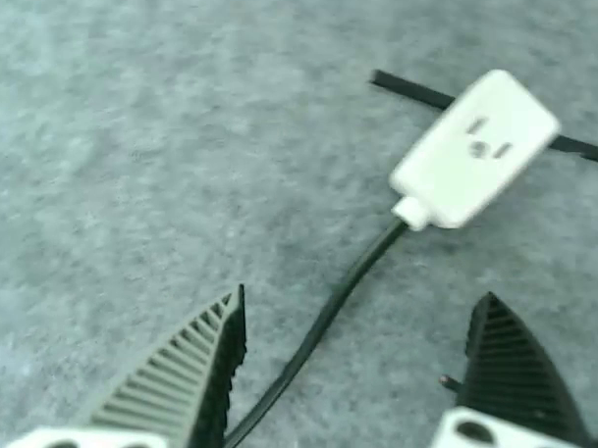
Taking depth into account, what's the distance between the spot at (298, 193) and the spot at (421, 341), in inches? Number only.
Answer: 3.1
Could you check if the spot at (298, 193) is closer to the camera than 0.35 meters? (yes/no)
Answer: Yes.
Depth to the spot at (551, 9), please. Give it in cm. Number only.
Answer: 17.9
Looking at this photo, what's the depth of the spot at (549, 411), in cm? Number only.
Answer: 7.3
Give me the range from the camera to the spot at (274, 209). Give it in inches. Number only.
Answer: 7.0
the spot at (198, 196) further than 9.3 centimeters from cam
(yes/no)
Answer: Yes.
